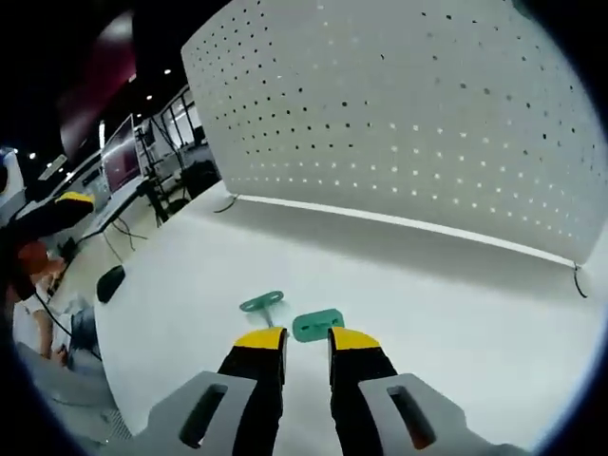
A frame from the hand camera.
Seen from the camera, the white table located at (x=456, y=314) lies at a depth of 13.3 centimeters.
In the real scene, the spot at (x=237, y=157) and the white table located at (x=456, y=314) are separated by 38.9 centimeters, point to point.
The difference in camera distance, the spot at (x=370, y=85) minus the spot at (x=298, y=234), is -11.9 centimeters.
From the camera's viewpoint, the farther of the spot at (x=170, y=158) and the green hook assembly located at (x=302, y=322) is the spot at (x=170, y=158).
